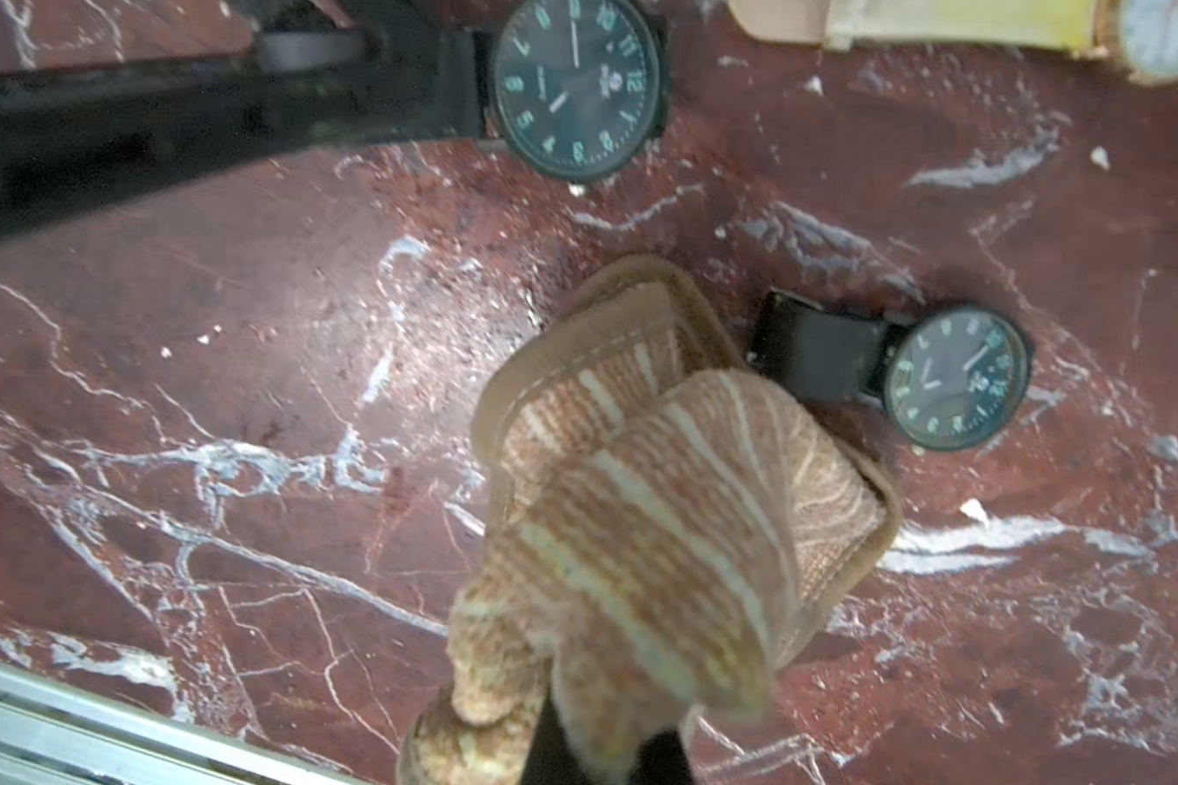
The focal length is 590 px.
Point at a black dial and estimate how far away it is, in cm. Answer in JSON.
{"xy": [577, 59], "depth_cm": 12.6}
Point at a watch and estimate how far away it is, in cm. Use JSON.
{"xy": [942, 370], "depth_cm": 15.9}
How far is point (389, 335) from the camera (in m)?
0.185
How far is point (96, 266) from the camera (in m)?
0.186
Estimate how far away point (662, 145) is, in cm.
16.0
